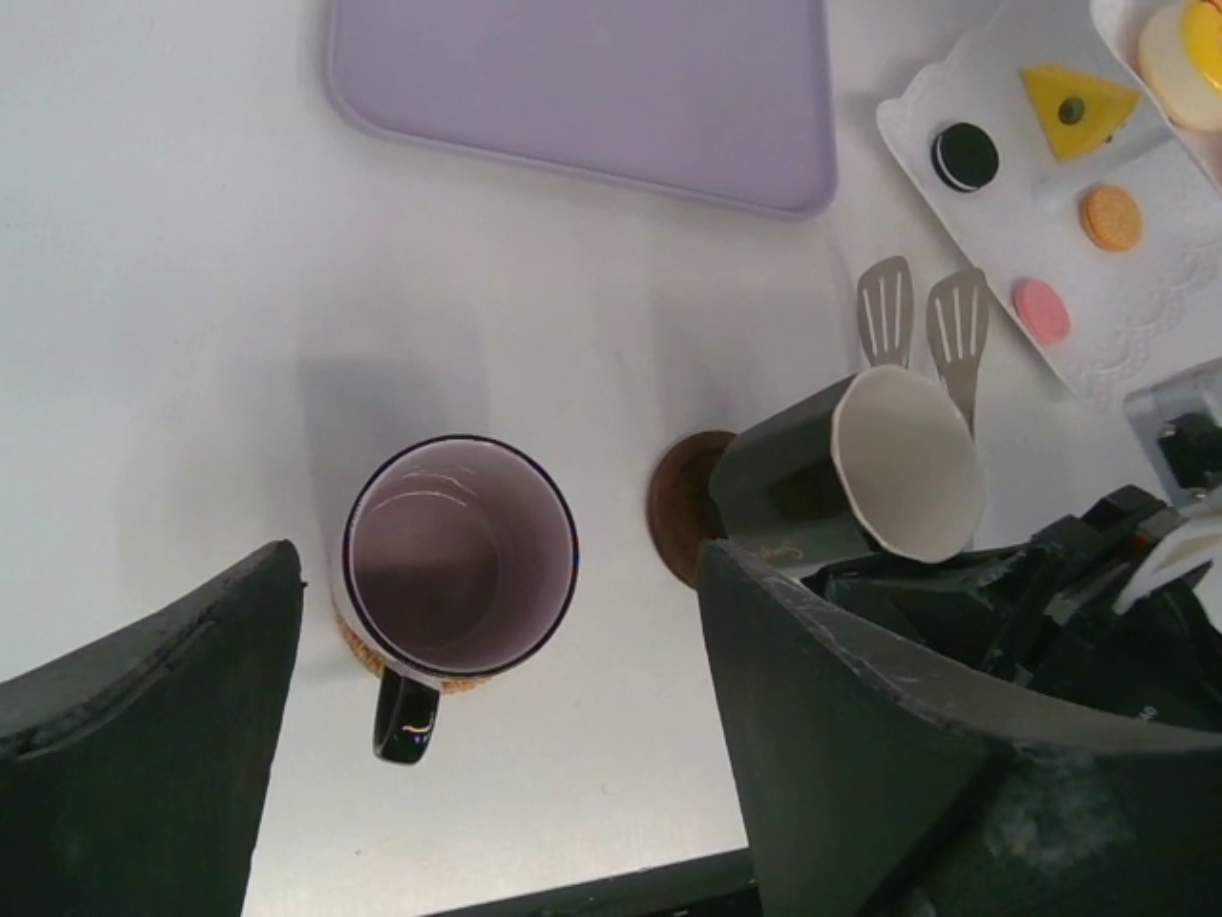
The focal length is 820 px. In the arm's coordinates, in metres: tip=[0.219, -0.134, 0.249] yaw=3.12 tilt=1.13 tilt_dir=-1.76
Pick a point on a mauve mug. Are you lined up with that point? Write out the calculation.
Mauve mug: at (455, 572)
Spot straight below the gripper: (368, 600)
Offset right in the picture ~ 0.053 m
Offset up in the picture ~ 0.017 m
Picture right, in the arm's axes = (cos(yaw), sin(yaw)) = (cos(3.12), sin(3.12)) = (-1.000, 0.022)
Picture up, in the arm's axes = (-sin(yaw), cos(yaw)) = (-0.022, -1.000)
Move = offset right * picture right + offset up * picture up = 0.053 * (-1.000, 0.022) + 0.017 * (-0.022, -1.000) = (-0.053, -0.016) m
New position = tip + move = (0.219, -0.134) + (-0.053, -0.016) = (0.166, -0.150) m
Distance to move = sqrt((-0.053)**2 + (-0.016)**2) = 0.055 m
Lined up (within 0.02 m)? 0.055 >= 0.02, so no
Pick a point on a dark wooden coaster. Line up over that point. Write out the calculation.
Dark wooden coaster: at (680, 514)
Spot straight below the gripper: (368, 600)
Offset right in the picture ~ 0.175 m
Offset up in the picture ~ 0.050 m
Picture right, in the arm's axes = (cos(yaw), sin(yaw)) = (cos(3.12), sin(3.12)) = (-1.000, 0.022)
Picture up, in the arm's axes = (-sin(yaw), cos(yaw)) = (-0.022, -1.000)
Move = offset right * picture right + offset up * picture up = 0.175 * (-1.000, 0.022) + 0.050 * (-0.022, -1.000) = (-0.176, -0.046) m
New position = tip + move = (0.219, -0.134) + (-0.176, -0.046) = (0.043, -0.180) m
Distance to move = sqrt((-0.176)**2 + (-0.046)**2) = 0.182 m
Already lined up (within 0.02 m)? 0.182 >= 0.02, so no
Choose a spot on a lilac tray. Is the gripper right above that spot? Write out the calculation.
Lilac tray: at (648, 94)
Spot straight below the gripper: (368, 600)
Offset right in the picture ~ 0.167 m
Offset up in the picture ~ 0.296 m
Picture right, in the arm's axes = (cos(yaw), sin(yaw)) = (cos(3.12), sin(3.12)) = (-1.000, 0.022)
Picture up, in the arm's axes = (-sin(yaw), cos(yaw)) = (-0.022, -1.000)
Move = offset right * picture right + offset up * picture up = 0.167 * (-1.000, 0.022) + 0.296 * (-0.022, -1.000) = (-0.174, -0.292) m
New position = tip + move = (0.219, -0.134) + (-0.174, -0.292) = (0.045, -0.426) m
Distance to move = sqrt((-0.174)**2 + (-0.292)**2) = 0.340 m
Lined up (within 0.02 m)? 0.340 >= 0.02, so no
